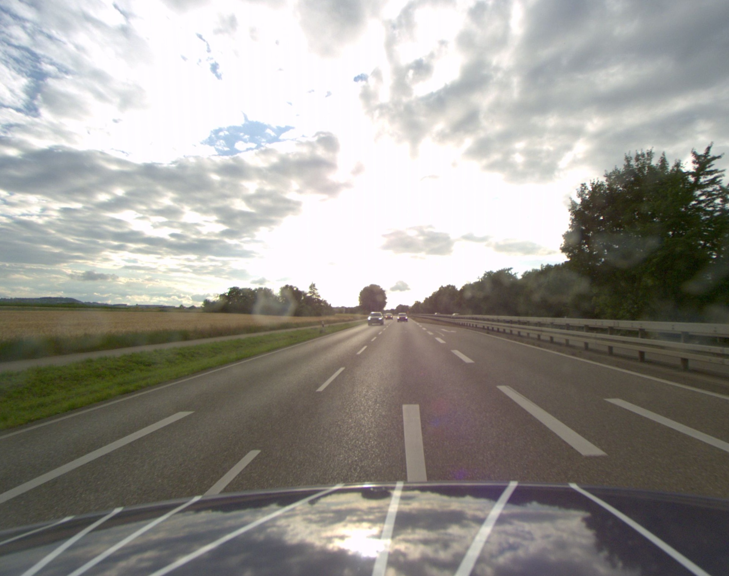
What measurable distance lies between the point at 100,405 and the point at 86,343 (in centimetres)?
1239

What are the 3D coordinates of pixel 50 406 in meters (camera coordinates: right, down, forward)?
(-6.35, 2.48, 7.51)

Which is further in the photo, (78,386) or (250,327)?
(250,327)

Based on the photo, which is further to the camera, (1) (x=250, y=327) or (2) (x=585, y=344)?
(1) (x=250, y=327)

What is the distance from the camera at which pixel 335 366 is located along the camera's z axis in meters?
10.5

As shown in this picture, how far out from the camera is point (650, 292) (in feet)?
78.3

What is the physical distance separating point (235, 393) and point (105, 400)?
2.35 metres

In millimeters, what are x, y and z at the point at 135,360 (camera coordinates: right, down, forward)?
(-8723, 2898, 13978)

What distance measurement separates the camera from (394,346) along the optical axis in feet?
51.9

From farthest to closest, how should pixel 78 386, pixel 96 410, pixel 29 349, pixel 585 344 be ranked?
1. pixel 29 349
2. pixel 78 386
3. pixel 585 344
4. pixel 96 410

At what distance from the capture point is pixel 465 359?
10.8m

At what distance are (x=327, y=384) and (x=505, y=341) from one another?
11.7m

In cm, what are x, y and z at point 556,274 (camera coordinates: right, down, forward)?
(3700, -244, 6098)

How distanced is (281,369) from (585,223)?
84.3 ft

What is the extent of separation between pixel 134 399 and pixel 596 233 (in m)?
28.4

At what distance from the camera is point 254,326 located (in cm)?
3460

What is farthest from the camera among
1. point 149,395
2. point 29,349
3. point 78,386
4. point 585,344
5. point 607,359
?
point 29,349

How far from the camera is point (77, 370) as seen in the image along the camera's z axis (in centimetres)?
1186

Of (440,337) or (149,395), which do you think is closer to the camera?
(149,395)

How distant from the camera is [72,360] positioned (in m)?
14.6

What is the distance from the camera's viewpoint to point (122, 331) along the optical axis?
20.5m

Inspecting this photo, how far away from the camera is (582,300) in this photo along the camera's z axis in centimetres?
5053

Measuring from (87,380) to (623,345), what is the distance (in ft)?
51.0
